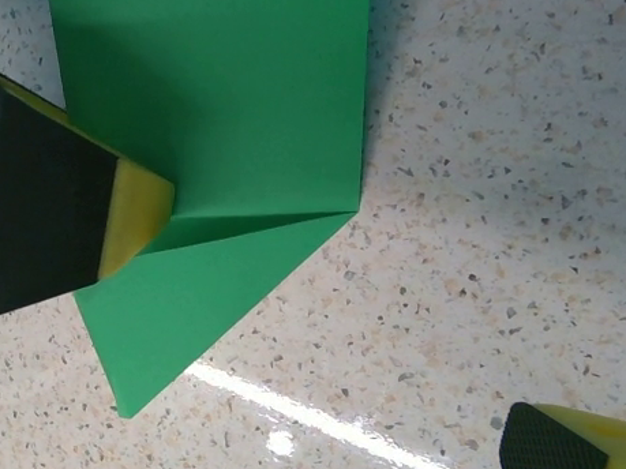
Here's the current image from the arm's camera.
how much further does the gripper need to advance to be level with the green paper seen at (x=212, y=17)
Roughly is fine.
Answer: 11 cm.
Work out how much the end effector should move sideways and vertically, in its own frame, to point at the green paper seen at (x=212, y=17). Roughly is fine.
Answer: 1 cm to the left; 6 cm up.
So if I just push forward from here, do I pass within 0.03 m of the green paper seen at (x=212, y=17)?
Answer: No.
